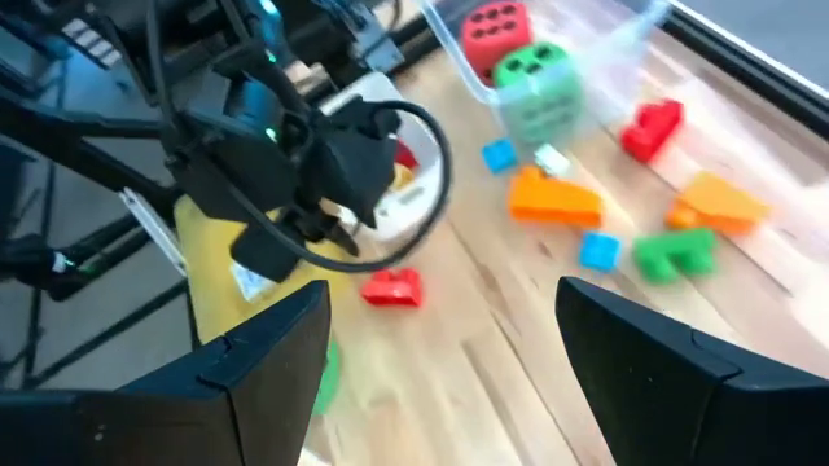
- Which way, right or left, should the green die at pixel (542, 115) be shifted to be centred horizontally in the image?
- Left.
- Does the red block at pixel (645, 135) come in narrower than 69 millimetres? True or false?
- True.
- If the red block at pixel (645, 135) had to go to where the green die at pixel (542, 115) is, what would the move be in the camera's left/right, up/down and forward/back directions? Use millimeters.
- Left: 111 millimetres, up: 17 millimetres and back: 9 millimetres.
